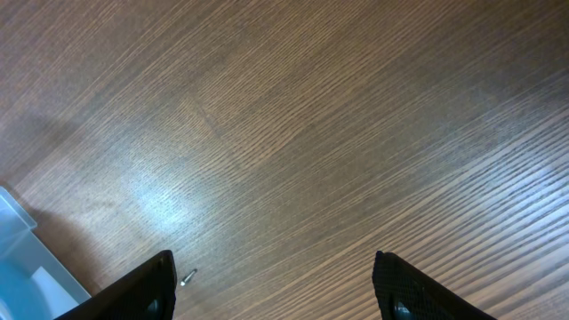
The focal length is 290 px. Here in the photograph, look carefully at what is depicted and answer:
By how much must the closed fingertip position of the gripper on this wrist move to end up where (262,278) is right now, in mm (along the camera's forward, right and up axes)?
(214, -20, -93)

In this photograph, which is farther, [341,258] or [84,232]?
[84,232]

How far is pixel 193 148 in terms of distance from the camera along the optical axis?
0.296 metres

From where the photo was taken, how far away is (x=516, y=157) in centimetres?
25.6

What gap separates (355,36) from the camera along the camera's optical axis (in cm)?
25.9

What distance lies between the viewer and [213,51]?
0.913 feet

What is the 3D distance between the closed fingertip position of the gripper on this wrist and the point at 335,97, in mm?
204

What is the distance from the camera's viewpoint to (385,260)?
0.290 ft

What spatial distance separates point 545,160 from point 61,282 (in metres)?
0.521

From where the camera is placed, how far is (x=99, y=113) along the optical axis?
0.305 meters

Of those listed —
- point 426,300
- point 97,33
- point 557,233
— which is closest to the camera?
point 426,300

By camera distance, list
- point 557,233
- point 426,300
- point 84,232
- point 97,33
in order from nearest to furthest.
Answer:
point 426,300 → point 557,233 → point 97,33 → point 84,232

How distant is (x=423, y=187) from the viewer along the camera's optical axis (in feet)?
0.889

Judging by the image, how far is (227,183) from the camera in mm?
297

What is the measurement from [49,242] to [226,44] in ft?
1.027

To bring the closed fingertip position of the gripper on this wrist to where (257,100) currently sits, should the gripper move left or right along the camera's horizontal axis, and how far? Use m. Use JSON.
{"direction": "left", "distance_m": 0.024}

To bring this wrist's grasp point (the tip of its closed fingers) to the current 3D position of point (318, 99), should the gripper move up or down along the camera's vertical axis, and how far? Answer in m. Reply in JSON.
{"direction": "up", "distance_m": 0.091}

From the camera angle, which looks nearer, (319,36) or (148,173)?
(319,36)

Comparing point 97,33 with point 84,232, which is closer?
point 97,33

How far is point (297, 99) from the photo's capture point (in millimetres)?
274

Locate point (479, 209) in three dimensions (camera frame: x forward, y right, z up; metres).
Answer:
(0.267, 0.185, -0.047)

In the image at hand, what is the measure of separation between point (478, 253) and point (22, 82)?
50.4cm

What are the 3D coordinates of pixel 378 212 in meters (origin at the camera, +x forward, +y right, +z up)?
(0.280, 0.094, -0.052)

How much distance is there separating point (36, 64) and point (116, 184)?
0.154 metres

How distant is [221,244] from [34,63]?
0.280 meters

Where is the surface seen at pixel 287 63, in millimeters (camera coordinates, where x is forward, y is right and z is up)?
(271, 5, 90)

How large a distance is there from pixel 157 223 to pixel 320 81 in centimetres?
22.9
